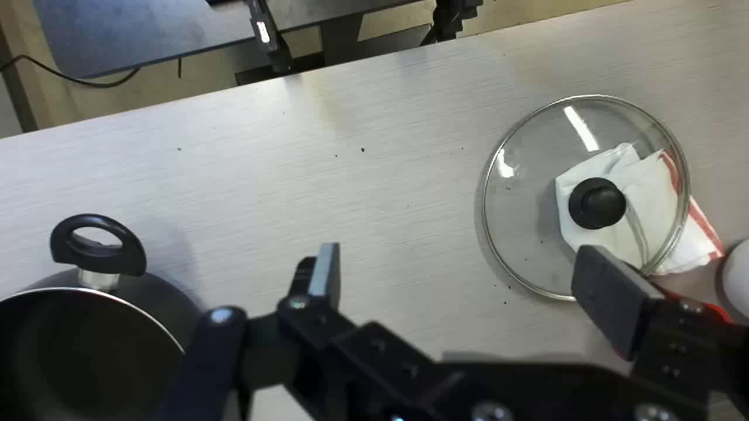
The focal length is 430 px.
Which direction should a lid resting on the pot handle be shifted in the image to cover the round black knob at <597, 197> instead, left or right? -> right
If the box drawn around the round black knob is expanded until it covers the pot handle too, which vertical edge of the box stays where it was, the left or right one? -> right
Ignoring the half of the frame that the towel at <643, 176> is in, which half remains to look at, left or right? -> left
